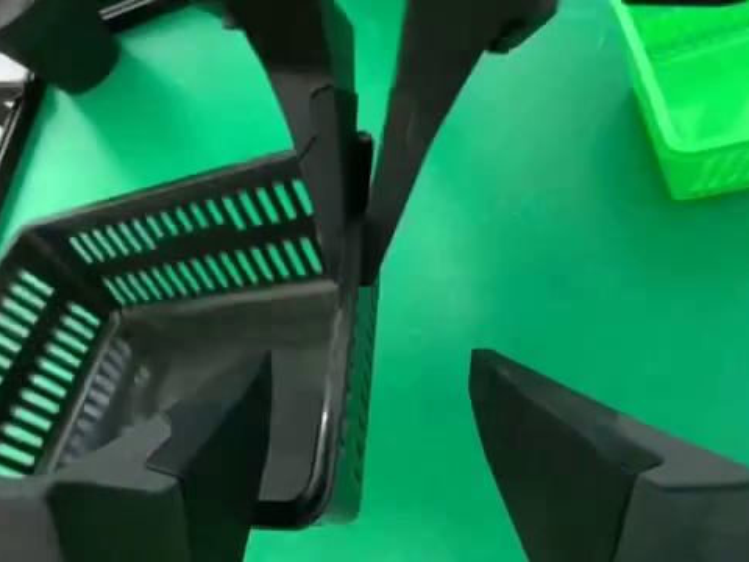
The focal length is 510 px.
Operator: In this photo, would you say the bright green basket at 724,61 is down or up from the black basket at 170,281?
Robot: up
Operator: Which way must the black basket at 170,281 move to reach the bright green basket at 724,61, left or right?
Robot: right
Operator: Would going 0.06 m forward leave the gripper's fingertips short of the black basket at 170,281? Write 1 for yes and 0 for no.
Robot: 1
